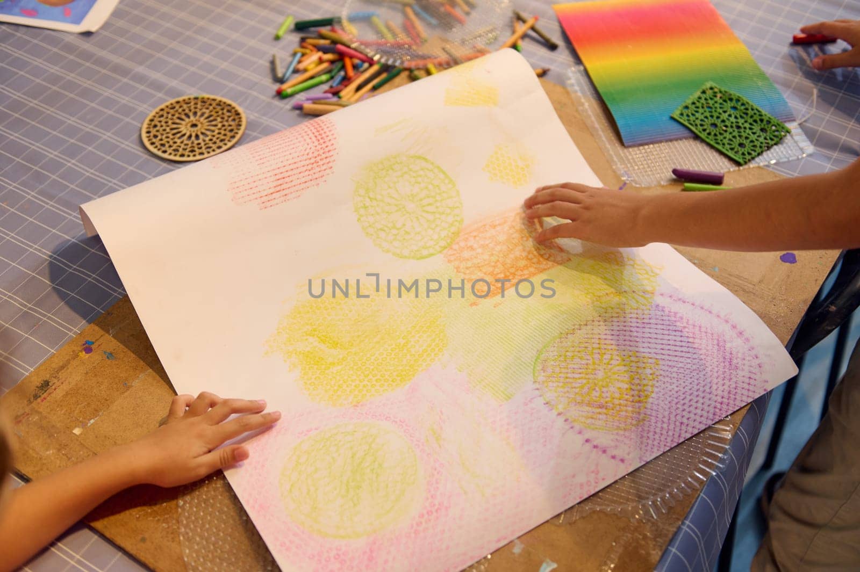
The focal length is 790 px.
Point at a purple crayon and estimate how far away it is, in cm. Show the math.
Pixel: (699, 176)
Opposite edges: (672, 173), (722, 180)
Apparent size = sqrt((722 - 672)**2 + (180 - 173)**2) = 50 px
True size ~ 4.8 cm
Distance = focal length * true size / apparent size = 790 * 4.8 / 50 = 75.8 cm
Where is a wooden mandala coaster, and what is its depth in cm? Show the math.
Pixel: (193, 127)
Opposite edges: (140, 137), (245, 120)
Apparent size = sqrt((245 - 140)**2 + (137 - 120)**2) = 106 px
True size ~ 10.5 cm
Distance = focal length * true size / apparent size = 790 * 10.5 / 106 = 78.3 cm
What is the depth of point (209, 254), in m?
0.635
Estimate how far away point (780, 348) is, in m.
0.635
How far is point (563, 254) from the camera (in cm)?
69.2
